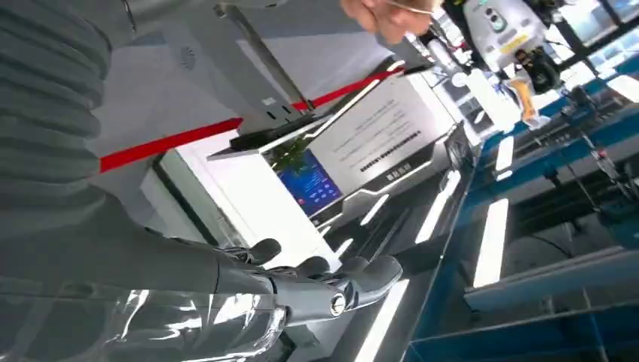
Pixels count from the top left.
1. please estimate depth for point 534,88
Use m. Leave out the unit.
1.75
2. please estimate depth for point 488,19
Use m. Leave out the unit.
1.62
3. please estimate depth for point 454,64
Use m. Leave out the unit.
1.86
4. please estimate depth for point 111,161
Use m. Leave out the unit.
1.04
5. please estimate depth for point 142,205
Use m. Leave out the unit.
4.18
6. please estimate depth for point 249,118
Use m. Leave out the unit.
1.35
